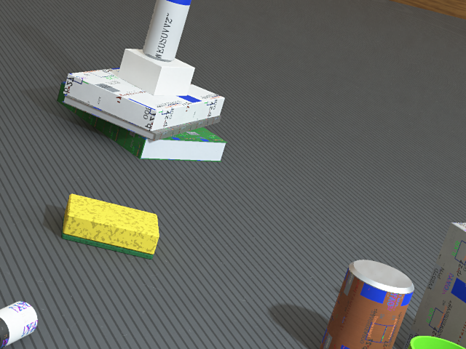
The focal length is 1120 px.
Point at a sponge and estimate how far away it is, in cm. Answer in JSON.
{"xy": [110, 227], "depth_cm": 132.2}
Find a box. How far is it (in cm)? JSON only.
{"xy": [140, 102], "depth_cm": 170.4}
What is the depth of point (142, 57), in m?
1.774
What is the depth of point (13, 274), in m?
1.192
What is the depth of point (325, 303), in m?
1.376
